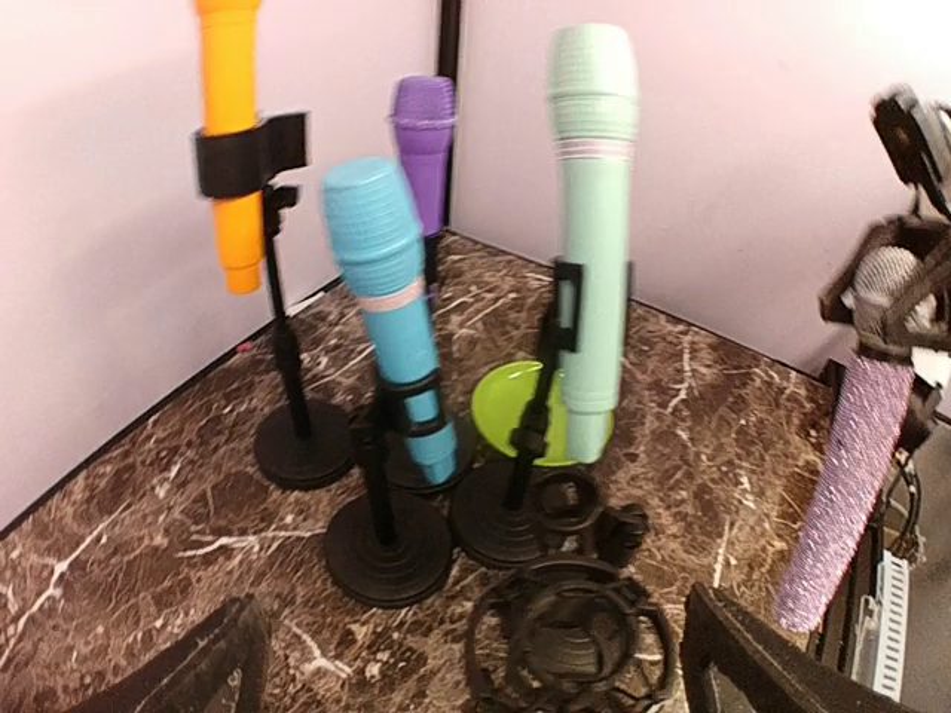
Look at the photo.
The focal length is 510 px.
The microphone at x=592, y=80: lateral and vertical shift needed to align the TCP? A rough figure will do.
0.06 m to the right and 0.12 m up, then it's aligned.

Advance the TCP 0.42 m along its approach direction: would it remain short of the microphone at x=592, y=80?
Nope

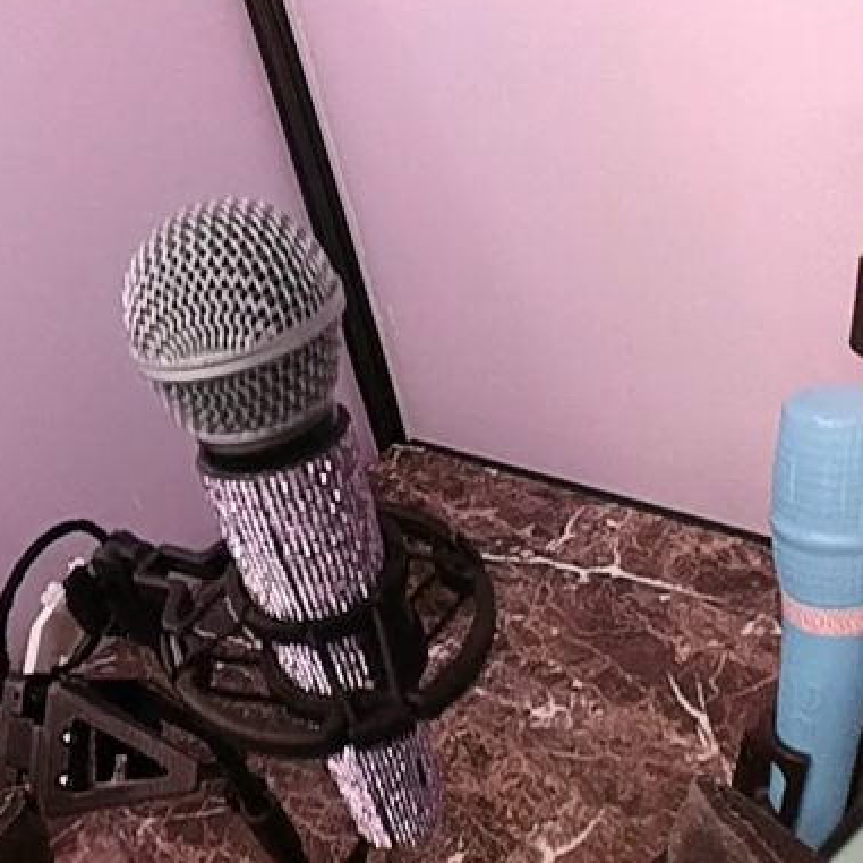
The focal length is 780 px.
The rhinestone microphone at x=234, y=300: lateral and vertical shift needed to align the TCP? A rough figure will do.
0.03 m to the left and 0.05 m up, then it's aligned.

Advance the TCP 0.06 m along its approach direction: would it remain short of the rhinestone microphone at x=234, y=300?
Yep

